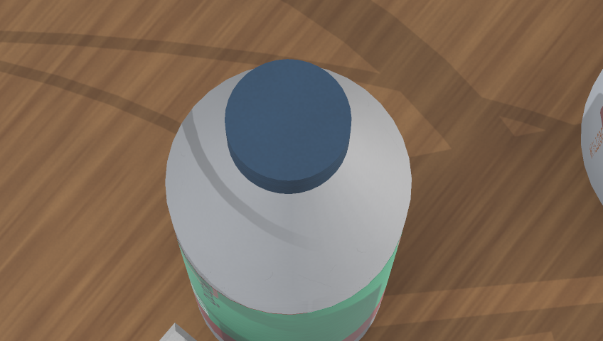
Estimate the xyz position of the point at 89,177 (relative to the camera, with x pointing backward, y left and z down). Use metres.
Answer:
(-0.584, 0.075, 0.003)

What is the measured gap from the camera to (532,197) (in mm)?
583

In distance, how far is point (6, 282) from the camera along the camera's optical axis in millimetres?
574

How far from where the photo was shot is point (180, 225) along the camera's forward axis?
43.9 centimetres

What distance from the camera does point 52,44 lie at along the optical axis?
1.957 feet

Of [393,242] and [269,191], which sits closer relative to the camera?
[269,191]

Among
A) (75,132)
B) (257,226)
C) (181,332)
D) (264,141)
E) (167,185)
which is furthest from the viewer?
(75,132)

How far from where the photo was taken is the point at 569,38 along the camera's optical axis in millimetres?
598

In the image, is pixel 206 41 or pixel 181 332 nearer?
pixel 181 332

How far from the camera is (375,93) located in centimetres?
59.2

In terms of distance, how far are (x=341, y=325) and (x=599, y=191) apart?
124mm

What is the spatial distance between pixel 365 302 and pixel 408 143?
110 millimetres

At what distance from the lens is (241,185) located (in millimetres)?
411

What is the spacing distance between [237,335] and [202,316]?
55 mm

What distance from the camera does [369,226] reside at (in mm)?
429

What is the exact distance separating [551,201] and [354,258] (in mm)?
168

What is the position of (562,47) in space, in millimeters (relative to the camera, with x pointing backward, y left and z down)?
(-597, -95, -45)

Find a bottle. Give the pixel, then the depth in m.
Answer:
(288, 204), 0.409 m
